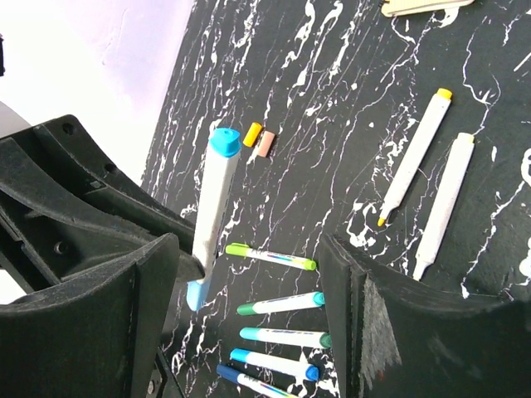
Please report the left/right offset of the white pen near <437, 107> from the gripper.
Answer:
right: 13.6 cm
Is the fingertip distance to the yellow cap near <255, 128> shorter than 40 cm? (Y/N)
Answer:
Y
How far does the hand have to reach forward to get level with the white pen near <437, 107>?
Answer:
12.0 cm
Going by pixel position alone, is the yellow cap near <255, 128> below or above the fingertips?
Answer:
above
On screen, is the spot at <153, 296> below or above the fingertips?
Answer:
below
